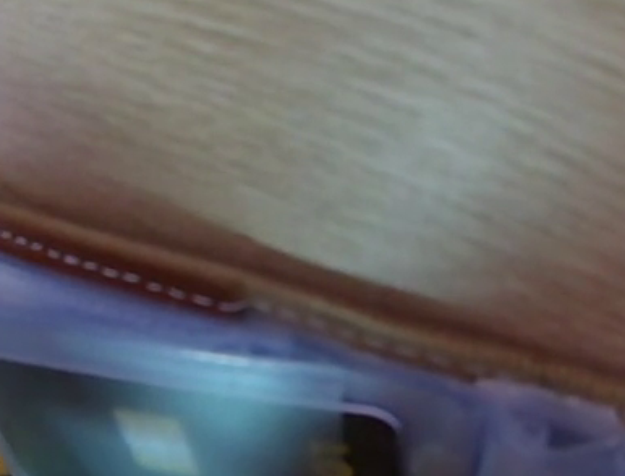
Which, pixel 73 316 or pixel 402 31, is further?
pixel 73 316

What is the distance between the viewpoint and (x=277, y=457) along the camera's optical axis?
0.233ft

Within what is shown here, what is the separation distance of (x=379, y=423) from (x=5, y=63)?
5.6 cm

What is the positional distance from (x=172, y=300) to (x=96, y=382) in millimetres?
13

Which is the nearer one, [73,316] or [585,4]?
[585,4]

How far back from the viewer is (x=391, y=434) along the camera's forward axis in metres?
0.07

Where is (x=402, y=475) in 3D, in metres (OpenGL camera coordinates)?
(0.009, -0.025, -0.069)

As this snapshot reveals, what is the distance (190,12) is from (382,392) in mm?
39

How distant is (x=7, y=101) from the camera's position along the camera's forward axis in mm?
72

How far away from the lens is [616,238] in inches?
1.84

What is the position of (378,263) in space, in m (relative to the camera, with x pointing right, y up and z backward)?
(0.006, -0.002, -0.059)

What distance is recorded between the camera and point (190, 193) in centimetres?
6.6

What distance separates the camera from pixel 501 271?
5.3 centimetres

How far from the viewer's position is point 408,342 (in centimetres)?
6.2

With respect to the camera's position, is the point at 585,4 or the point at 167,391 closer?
the point at 585,4

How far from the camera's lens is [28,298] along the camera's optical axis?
0.08 meters

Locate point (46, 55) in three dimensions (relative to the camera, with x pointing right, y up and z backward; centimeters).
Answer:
(-2.8, 1.9, -6.5)

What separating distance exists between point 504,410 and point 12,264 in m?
0.06

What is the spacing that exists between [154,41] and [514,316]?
0.04 m

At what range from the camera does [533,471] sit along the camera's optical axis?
60 millimetres
